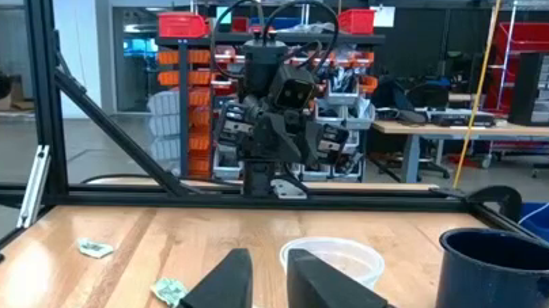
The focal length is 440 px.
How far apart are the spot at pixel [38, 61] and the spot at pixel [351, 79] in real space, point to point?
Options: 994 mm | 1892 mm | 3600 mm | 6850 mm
1892 mm

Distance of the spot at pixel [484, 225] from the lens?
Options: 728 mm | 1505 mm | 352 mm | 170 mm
728 mm

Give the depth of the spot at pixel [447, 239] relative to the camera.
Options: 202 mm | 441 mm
441 mm

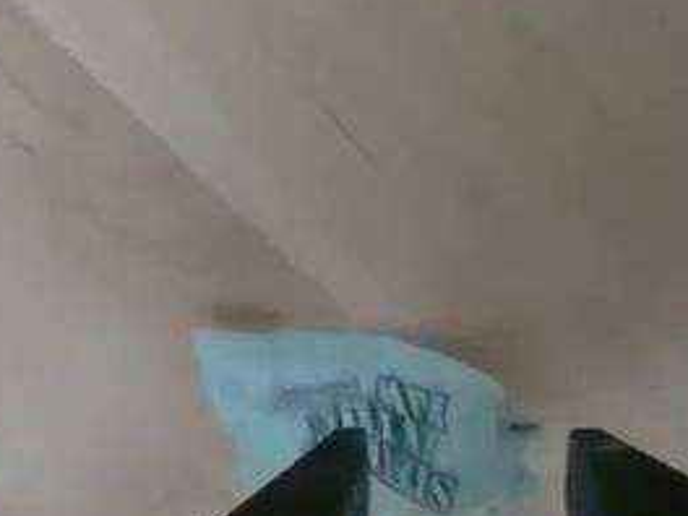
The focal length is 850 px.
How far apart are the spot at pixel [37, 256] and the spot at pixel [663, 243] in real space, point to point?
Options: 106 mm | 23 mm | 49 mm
106 mm

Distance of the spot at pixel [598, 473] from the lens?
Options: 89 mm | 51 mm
89 mm

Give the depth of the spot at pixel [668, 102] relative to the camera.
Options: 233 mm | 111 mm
111 mm

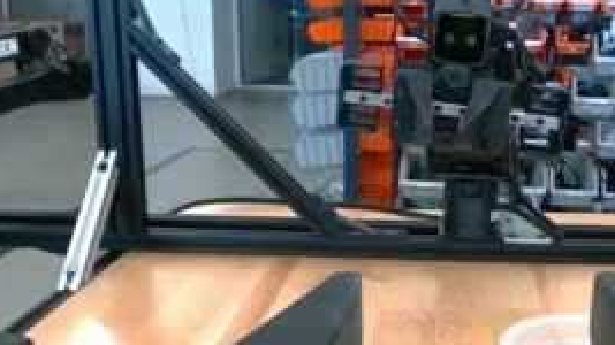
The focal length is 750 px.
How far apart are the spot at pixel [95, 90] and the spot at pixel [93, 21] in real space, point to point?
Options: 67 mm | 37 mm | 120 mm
67 mm

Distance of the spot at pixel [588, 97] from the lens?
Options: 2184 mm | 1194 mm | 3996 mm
2184 mm

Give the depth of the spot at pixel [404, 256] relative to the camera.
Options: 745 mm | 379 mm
745 mm

